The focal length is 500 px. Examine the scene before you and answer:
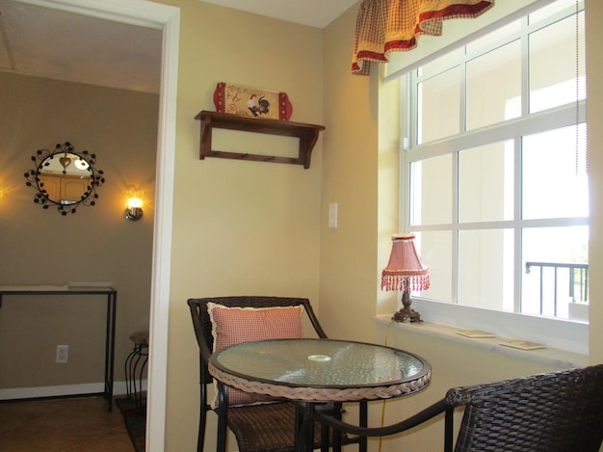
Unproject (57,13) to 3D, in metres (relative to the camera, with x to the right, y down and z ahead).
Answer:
(-1.33, -1.16, 2.71)

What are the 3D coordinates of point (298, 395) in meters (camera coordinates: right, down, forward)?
(-0.01, 0.42, 1.23)

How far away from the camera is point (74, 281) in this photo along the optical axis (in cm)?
378

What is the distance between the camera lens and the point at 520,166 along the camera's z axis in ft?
5.57

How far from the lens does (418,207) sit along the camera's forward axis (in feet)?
7.19

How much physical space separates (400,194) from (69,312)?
2.80 meters

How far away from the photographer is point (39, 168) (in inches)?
146

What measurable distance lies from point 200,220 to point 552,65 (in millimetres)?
1626

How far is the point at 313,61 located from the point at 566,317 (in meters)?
1.86

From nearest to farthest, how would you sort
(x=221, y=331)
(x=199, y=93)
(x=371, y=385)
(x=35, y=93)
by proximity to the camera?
1. (x=371, y=385)
2. (x=221, y=331)
3. (x=199, y=93)
4. (x=35, y=93)

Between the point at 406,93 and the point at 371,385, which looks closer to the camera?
the point at 371,385

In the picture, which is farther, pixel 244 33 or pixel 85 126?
pixel 85 126

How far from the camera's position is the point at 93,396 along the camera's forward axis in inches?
148

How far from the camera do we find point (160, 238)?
7.67 ft

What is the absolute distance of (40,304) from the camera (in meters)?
3.69

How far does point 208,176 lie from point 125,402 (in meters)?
2.10

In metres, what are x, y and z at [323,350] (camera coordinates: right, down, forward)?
(0.08, 0.44, 1.75)

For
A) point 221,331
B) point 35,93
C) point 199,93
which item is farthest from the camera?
point 35,93

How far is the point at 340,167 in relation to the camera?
2531 mm

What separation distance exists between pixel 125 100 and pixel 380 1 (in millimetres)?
2602

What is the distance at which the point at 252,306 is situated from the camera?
7.47ft

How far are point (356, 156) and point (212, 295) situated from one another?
38.6 inches

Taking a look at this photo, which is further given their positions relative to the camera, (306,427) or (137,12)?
(137,12)
